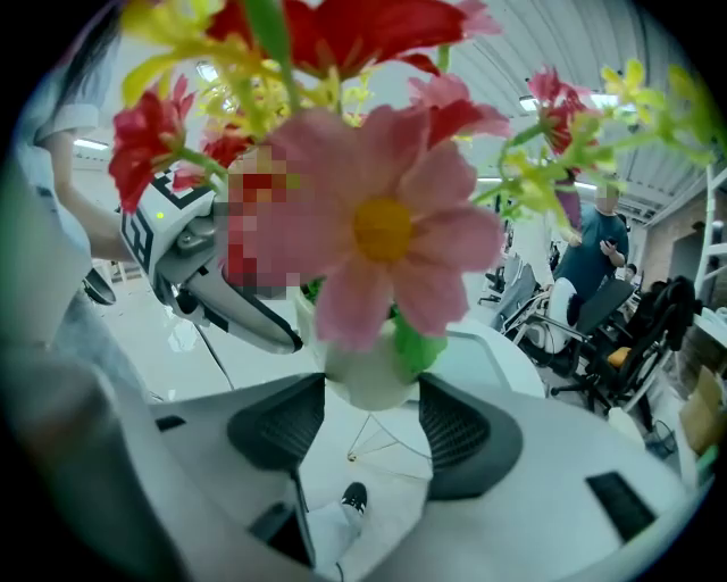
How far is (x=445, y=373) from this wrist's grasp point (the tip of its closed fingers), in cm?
32.7

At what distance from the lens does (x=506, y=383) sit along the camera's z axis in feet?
0.97

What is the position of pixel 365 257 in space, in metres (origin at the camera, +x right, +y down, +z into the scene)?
(-0.001, -0.012, 0.065)

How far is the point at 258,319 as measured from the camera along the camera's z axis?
0.10m

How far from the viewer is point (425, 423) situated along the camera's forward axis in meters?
0.08

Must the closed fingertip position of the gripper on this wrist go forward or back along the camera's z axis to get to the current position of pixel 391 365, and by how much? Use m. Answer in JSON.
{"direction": "back", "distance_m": 0.027}

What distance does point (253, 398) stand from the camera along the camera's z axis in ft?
0.17

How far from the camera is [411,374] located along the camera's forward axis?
0.08 meters

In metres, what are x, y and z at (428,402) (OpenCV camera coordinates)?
(0.032, 0.061, 0.080)

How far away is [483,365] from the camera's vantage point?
361 mm

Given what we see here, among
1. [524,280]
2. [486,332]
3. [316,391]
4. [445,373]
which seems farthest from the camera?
[524,280]

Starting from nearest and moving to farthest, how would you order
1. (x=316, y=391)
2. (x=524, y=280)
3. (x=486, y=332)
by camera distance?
(x=316, y=391) < (x=486, y=332) < (x=524, y=280)

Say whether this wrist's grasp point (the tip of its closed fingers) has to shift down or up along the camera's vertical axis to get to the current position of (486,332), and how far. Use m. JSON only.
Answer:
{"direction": "down", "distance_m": 0.086}

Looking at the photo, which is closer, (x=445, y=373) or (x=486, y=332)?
(x=445, y=373)

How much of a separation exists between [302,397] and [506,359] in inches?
20.39

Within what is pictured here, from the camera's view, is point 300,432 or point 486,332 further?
point 486,332

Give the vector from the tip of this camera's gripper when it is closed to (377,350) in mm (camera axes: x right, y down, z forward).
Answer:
(11, -25, -30)

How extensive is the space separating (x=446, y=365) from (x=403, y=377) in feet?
1.18

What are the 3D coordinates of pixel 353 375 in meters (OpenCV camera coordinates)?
(-0.008, 0.045, 0.083)

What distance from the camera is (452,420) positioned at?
61mm

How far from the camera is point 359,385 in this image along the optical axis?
0.08m

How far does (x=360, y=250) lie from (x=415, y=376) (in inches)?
2.80

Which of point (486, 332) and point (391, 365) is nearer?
point (391, 365)

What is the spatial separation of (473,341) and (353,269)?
1.735 feet

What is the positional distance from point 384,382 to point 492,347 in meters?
0.49

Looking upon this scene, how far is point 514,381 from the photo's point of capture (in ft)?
0.98
